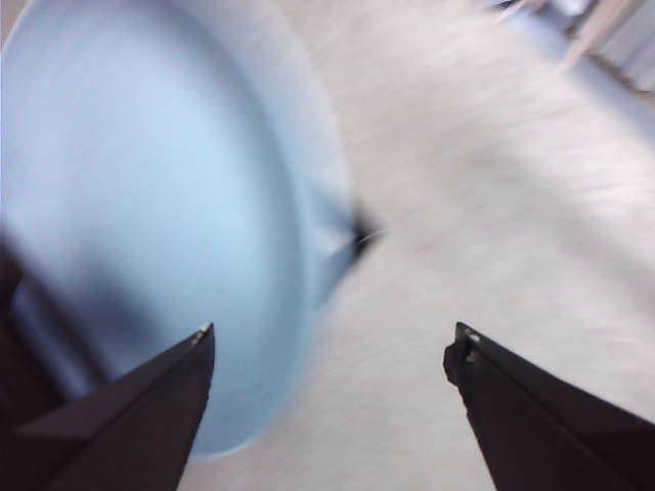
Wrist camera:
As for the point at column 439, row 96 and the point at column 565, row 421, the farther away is the point at column 439, row 96.
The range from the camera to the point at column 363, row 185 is 40.6 centimetres.
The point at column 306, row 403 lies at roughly 28.5 centimetres from the camera.
